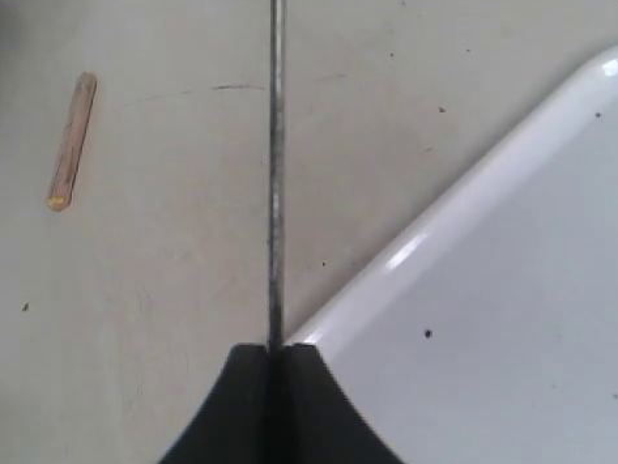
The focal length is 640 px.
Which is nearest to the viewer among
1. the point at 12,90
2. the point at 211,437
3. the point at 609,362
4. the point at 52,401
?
the point at 211,437

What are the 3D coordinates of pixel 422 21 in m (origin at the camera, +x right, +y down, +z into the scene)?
(0.065, -0.122, 0.375)

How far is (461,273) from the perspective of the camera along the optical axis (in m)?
0.27

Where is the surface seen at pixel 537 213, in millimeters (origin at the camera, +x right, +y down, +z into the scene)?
(92, -8, 268)

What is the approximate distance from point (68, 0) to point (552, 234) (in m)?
0.74

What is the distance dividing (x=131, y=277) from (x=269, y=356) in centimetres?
31.9

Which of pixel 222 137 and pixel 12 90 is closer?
pixel 222 137

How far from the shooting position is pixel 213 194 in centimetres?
40.5

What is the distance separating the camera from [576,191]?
0.864 feet

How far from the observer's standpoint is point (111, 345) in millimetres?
385

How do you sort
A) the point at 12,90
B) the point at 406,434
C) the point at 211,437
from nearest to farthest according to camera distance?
the point at 211,437, the point at 406,434, the point at 12,90

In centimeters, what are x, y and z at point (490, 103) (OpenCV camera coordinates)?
(8.7, -6.2, 31.4)

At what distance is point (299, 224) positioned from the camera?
0.35 m

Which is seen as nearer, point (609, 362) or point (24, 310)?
point (609, 362)

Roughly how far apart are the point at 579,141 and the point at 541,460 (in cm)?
13.0

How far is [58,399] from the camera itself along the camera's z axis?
1.278 feet

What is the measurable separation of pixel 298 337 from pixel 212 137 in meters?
0.20

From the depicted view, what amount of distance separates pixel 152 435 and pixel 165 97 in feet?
0.93

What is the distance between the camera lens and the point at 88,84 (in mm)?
599

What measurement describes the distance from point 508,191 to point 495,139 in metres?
0.03

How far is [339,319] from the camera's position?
0.946 feet

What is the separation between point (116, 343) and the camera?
0.38m

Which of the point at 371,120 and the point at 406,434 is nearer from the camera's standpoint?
the point at 406,434
